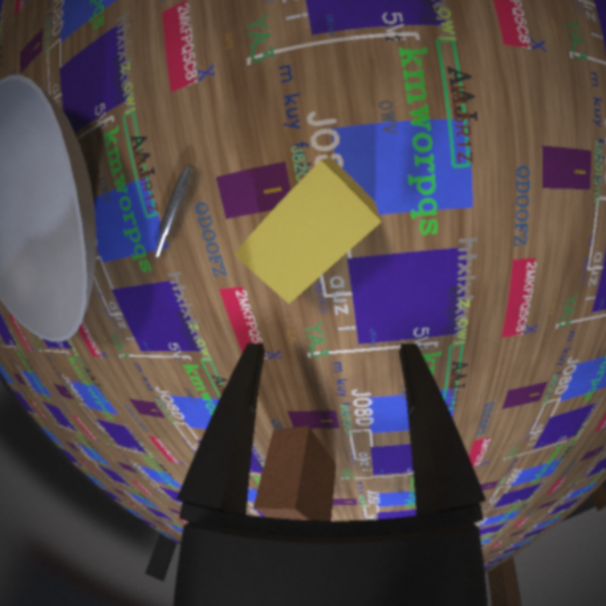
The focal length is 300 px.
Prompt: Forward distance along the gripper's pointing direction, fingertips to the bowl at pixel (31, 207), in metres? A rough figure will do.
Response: about 0.07 m

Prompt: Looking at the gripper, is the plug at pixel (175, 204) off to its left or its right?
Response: left

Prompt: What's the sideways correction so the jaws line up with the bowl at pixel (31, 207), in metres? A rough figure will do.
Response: 0.24 m left

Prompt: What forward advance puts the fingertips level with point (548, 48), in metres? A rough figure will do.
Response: about 0.07 m

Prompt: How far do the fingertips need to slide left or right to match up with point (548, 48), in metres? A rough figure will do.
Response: 0.11 m right

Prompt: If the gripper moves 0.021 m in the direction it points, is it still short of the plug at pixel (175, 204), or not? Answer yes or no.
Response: yes

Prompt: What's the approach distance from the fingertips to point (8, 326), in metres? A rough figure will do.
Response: about 0.06 m

